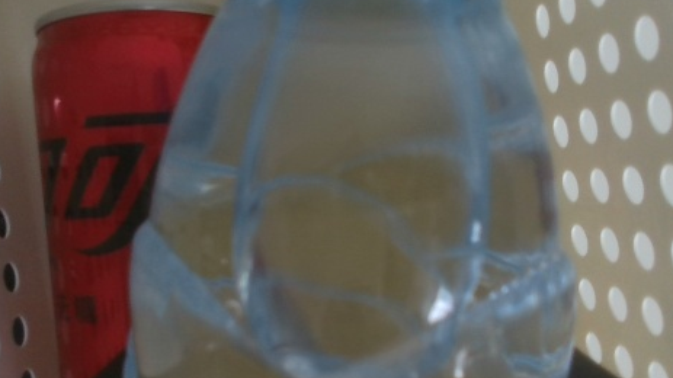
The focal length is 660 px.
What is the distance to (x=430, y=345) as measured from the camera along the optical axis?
0.704 feet

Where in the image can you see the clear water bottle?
(351, 237)

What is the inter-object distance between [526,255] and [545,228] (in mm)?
20

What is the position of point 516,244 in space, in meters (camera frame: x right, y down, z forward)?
(0.072, 0.022, 0.262)

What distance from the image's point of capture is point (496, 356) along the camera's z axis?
222 mm

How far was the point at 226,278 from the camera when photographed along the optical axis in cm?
22.7

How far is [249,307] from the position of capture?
21.9cm

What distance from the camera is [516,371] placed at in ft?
0.36

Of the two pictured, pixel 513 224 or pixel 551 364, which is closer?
pixel 551 364

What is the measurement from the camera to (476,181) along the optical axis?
0.29 m

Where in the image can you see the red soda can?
(112, 195)

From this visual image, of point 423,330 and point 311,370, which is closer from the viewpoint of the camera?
point 311,370

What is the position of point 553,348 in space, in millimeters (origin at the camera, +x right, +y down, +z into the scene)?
(35, 26, 108)

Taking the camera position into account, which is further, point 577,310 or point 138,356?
point 577,310

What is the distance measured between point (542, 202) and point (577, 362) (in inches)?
7.69

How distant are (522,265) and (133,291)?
0.470 feet

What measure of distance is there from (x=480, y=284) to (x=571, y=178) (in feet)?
0.17

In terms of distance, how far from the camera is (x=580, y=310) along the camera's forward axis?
0.23 metres

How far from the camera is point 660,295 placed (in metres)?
0.23
